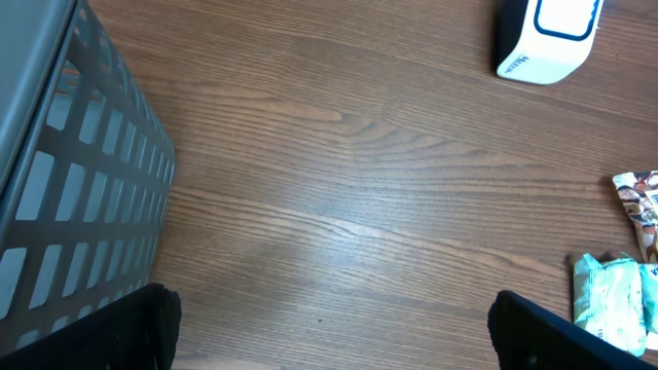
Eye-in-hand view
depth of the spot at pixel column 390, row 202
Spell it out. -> thirty-nine centimetres
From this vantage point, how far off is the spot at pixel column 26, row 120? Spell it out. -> eleven centimetres
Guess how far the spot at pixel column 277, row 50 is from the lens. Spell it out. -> thirty-nine centimetres
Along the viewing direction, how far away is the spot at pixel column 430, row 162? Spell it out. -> forty centimetres
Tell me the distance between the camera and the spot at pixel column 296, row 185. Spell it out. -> thirty-seven centimetres
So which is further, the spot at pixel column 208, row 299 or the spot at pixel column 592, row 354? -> the spot at pixel column 208, row 299
